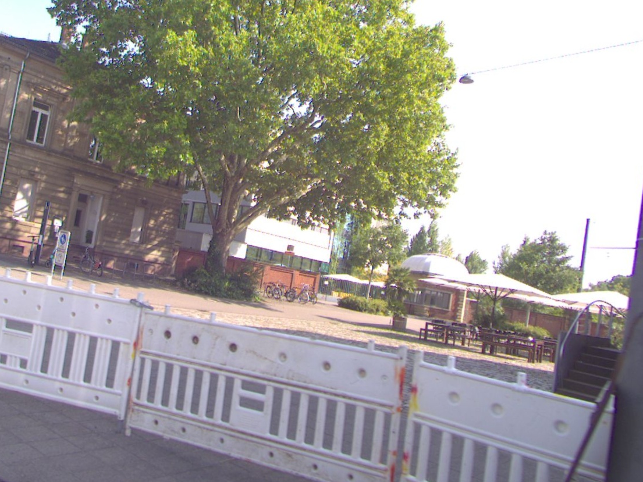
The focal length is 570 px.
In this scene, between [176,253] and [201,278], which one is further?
[176,253]

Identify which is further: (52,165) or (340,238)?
(340,238)

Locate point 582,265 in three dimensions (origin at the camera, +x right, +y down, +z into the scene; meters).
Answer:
(19.12, 1.72, 46.05)

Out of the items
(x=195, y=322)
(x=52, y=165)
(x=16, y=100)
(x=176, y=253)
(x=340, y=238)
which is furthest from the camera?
(x=340, y=238)

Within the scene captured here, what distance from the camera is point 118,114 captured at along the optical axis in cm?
2116

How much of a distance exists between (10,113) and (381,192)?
19.2 m

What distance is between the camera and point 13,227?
26912 millimetres

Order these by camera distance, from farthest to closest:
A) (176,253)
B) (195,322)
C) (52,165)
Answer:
(176,253) > (52,165) > (195,322)

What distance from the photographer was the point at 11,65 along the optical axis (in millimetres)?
26170

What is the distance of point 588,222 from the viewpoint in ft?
152

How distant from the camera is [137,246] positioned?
3321cm

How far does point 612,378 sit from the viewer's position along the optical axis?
10.7m

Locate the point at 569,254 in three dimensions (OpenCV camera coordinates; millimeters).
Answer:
(17741, 952, 44821)

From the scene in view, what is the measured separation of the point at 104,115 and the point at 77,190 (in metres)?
6.05

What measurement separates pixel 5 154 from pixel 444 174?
2130 cm

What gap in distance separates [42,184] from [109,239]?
197 inches

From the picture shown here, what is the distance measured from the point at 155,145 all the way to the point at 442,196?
1407 centimetres

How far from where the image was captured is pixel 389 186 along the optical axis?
1058 inches

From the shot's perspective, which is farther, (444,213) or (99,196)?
(99,196)

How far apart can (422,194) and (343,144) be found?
13.9 feet

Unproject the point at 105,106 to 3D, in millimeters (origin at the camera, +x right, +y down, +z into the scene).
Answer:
(-9247, -5573, 23458)

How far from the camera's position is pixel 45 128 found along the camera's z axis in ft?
107

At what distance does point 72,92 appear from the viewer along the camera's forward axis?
2453cm
